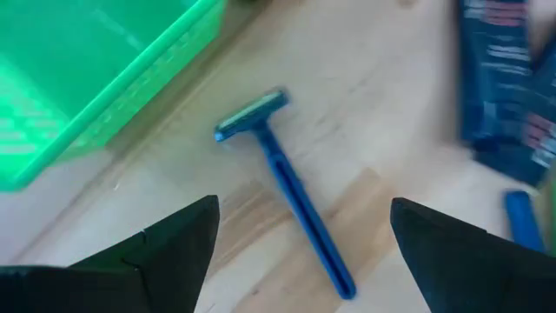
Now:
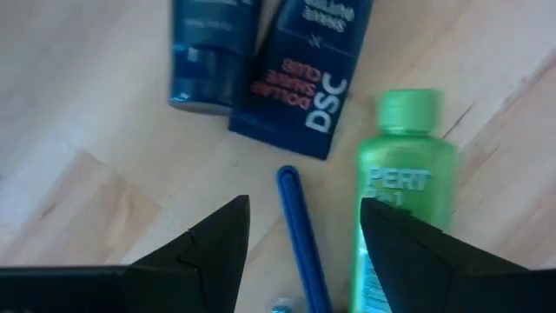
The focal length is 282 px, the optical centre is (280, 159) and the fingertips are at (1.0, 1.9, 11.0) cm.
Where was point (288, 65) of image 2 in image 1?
[530, 117]
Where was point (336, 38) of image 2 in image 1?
out of view
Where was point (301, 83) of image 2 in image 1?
[538, 130]
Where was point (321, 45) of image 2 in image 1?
out of view
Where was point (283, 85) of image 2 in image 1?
[526, 131]
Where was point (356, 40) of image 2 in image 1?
out of view
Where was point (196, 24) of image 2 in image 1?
[516, 88]
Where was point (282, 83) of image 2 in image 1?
[524, 129]
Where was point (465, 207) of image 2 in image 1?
out of view
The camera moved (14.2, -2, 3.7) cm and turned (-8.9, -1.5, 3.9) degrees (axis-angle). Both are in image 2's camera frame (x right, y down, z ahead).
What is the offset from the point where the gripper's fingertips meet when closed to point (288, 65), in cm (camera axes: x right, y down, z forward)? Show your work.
Same point in image 1: (530, 117)
Lens distortion: small
With the camera's turn undone = (530, 117) rotated by (8.9, 1.5, -3.9) degrees = (549, 50)
Parallax in x = 549 - 288 = 261 px
Pixels from centre = 549 - 280 = 269 px
Depth = (focal length * move right - pixels from centre * move ahead) / parallax = (282 * 14.2 - 269 * 3.7) / 261 = (4004.4 - 995.3) / 261 = 3009.1 / 261 = 11.5 cm
Right of the camera = (x - centre x) * depth / focal length = (288 - 280) * 11.5 / 282 = 0.3 cm
Down from the camera = (y - centre y) * depth / focal length = (65 - 159) * 11.5 / 282 = -3.8 cm
Offset = (right, down, depth) - fingertips = (0.3, -3.8, 11.5) - (1.0, 1.9, 11.0) = (-0.7, -5.7, 0.5) cm
Is that point where the fingertips would close? no
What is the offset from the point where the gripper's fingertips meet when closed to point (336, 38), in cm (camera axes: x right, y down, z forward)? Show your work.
Same point in image 1: out of view, so can't triangulate
Estimated depth: about 10.7 cm
Right of the camera = (x - centre x) * depth / focal length = (336 - 280) * 10.7 / 282 = 2.1 cm
Down from the camera = (y - centre y) * depth / focal length = (38 - 159) * 10.7 / 282 = -4.6 cm
Offset = (right, down, depth) - fingertips = (2.1, -4.6, 10.7) - (1.0, 1.9, 11.0) = (1.1, -6.5, -0.3) cm
Is that point where the fingertips would close? no
